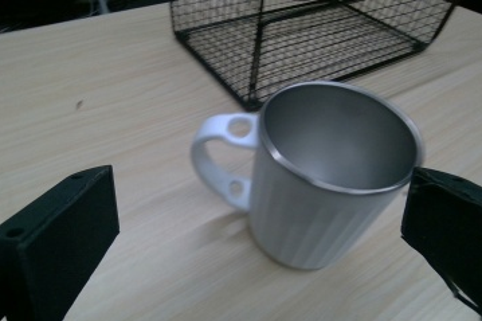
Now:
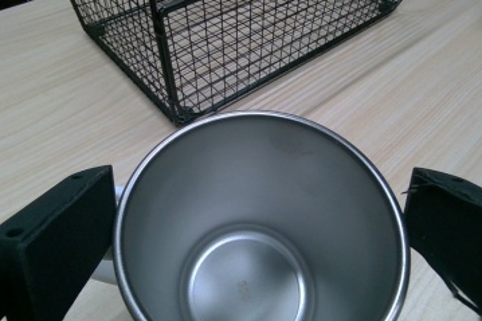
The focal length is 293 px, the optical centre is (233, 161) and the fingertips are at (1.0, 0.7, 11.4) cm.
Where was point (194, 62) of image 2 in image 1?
[272, 63]
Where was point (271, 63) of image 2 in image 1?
[327, 74]
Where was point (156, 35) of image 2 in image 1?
[256, 37]
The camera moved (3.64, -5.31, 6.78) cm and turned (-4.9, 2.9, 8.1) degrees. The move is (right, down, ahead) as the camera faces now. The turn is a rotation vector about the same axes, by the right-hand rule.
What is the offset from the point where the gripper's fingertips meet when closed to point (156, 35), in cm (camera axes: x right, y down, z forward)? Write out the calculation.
Same point in image 1: (256, 37)
Lens distortion: small
Corrected for the turn = (256, 37) rotated by (4.9, -2.9, -8.1) degrees = (222, 5)
Disparity in x = 222 - 156 = 66 px
Pixels from centre = 222 - 233 = -11 px
Depth = (focal length * move right - pixels from centre * move ahead) / disparity = (293 * 3.64 - (-11) * 6.78) / 66 = (1066.52 - (-74.58)) / 66 = 1141.1 / 66 = 17.3 cm
Right of the camera = (x - centre x) * depth / focal length = (156 - 233) * 17.3 / 293 = -4.5 cm
Down from the camera = (y - centre y) * depth / focal length = (35 - 161) * 17.3 / 293 = -7.4 cm
From the fingertips = (right, down, depth) - fingertips = (-4.5, -7.4, 17.3) - (1.0, 0.7, 11.4) = (-5.5, -8.1, 5.9) cm
Would closing now pinch that exact spot? no
